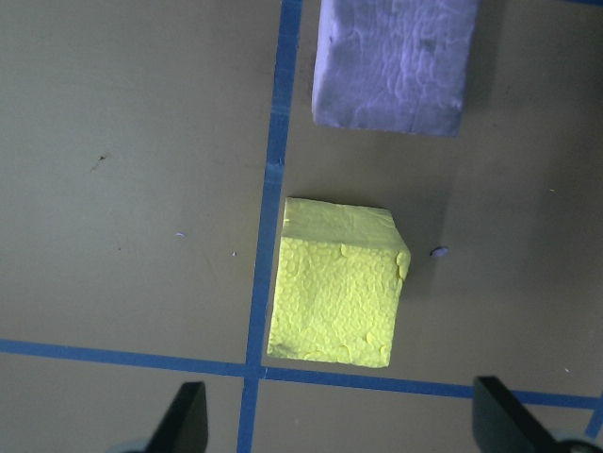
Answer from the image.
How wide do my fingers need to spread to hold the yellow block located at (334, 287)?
approximately 56 mm
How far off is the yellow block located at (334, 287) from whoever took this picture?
approximately 192 mm
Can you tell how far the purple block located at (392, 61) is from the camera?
approximately 163 mm
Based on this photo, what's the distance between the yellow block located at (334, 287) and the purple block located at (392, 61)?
approximately 95 mm
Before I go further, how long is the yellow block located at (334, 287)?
approximately 83 mm
